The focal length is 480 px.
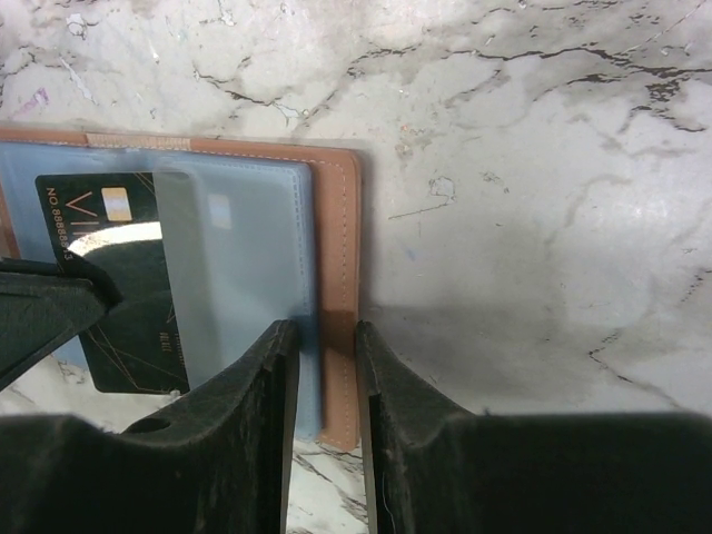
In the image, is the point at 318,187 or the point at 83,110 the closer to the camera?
the point at 318,187

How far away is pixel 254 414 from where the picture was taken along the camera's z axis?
8.0cm

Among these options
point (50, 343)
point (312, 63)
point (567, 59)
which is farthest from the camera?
point (50, 343)

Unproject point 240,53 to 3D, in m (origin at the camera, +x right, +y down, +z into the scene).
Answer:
(-0.033, -0.060, 0.136)

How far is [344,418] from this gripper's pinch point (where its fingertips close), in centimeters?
3.7

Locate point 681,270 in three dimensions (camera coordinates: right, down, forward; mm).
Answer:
(76, 1, 114)

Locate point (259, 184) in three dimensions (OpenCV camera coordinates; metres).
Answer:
(-0.027, -0.023, 0.136)

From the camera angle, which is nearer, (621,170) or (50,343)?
(621,170)

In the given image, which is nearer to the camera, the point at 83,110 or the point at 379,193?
the point at 379,193

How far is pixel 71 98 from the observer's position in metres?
0.165

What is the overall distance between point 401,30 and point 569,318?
85 millimetres

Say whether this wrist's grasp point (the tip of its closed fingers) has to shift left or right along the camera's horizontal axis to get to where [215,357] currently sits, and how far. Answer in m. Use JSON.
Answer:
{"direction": "left", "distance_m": 0.040}

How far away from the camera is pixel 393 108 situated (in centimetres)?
12.5

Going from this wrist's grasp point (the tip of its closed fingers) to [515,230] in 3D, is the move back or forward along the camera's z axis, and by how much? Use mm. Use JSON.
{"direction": "back", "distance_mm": 23}

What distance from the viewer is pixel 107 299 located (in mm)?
167

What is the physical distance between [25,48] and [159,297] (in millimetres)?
100

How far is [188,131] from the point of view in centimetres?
15.2

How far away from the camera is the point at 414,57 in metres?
0.119

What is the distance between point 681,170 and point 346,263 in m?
0.084

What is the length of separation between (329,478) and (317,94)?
0.141 m

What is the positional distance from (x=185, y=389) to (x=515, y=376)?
0.118 m

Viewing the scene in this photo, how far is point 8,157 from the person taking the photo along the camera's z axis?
173 mm

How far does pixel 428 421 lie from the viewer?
73 mm

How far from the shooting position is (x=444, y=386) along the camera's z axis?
0.495 feet

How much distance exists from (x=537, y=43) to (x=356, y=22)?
0.044 meters

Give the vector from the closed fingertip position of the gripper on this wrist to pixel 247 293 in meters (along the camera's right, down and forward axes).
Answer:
(-0.025, -0.011, 0.003)

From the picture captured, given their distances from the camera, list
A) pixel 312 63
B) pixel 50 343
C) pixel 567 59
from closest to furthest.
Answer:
1. pixel 567 59
2. pixel 312 63
3. pixel 50 343
